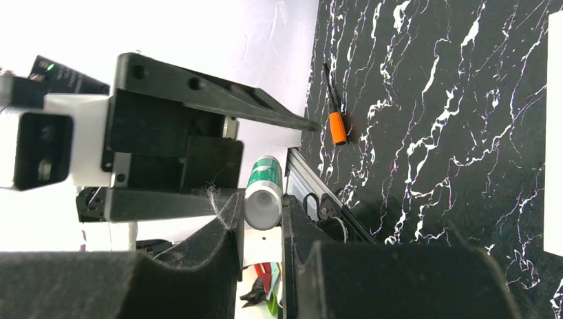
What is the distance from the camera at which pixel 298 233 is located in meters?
0.09

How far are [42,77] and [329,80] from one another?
50.7cm

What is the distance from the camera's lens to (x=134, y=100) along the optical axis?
183 millimetres

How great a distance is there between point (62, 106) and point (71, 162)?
0.03m

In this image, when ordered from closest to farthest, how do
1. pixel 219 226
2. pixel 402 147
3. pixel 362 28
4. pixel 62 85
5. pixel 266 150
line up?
pixel 219 226 < pixel 62 85 < pixel 402 147 < pixel 362 28 < pixel 266 150

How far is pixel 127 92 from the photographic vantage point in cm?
17.9

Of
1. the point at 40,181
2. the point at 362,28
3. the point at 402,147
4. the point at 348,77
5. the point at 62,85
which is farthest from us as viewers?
the point at 348,77

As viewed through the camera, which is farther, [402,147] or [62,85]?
[402,147]

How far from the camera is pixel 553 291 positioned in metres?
0.28

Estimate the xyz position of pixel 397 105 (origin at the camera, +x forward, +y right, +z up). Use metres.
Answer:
(0.453, 0.176, 0.081)

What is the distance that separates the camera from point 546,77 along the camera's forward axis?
0.27 meters

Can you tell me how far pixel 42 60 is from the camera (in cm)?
22.6

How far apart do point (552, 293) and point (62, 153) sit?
0.42 m

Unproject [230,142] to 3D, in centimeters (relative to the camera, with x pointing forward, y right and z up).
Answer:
(23.4, -4.0, 1.3)

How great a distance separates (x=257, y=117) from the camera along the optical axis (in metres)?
0.18

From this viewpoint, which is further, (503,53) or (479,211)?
(479,211)

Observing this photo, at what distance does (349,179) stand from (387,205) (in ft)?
0.37

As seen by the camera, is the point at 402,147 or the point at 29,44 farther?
the point at 29,44

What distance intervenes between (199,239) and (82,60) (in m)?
0.65

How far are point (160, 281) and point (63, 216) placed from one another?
33.93 inches

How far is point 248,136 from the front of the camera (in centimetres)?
79.0

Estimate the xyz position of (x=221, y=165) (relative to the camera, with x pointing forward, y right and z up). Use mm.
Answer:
(230, -46, -5)

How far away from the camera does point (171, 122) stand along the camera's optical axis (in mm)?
200
